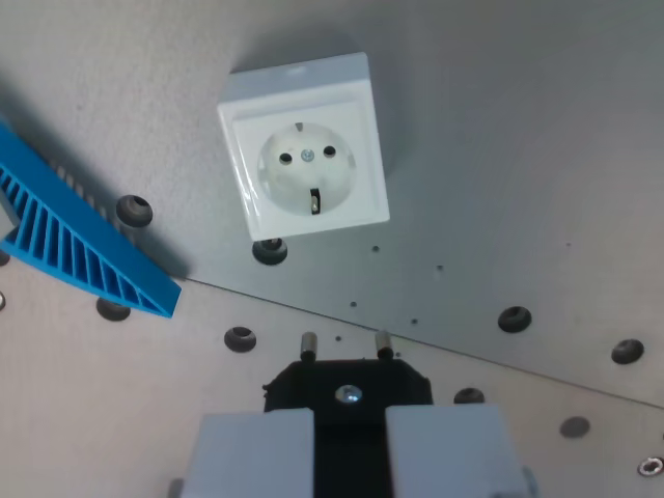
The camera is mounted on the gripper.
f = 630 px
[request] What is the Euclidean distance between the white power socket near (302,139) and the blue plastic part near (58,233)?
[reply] Approximately 12 centimetres.
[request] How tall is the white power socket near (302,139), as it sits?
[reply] I'd say 5 centimetres.
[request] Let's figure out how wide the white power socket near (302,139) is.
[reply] 6 centimetres or so.
